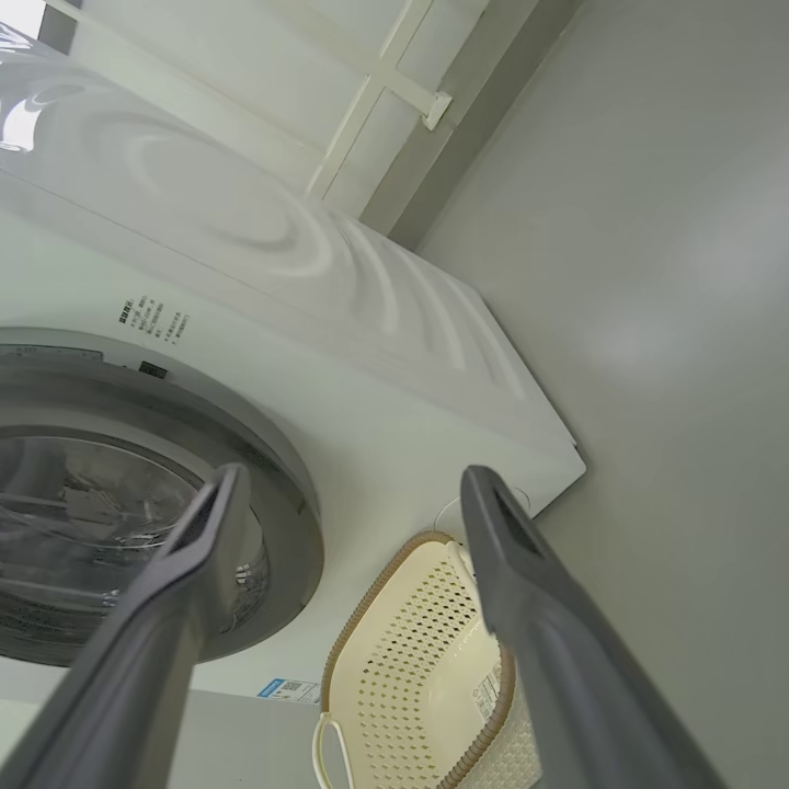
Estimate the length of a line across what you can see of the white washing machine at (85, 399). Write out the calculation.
Physical span ≈ 68.2 cm
Edges: (46, 663), (132, 96)
Span in pixels = sqrt((132 - 46)^2 + (663 - 96)^2) = 573 px
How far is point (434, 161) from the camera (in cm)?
113.9
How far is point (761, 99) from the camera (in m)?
0.569
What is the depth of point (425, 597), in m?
0.665
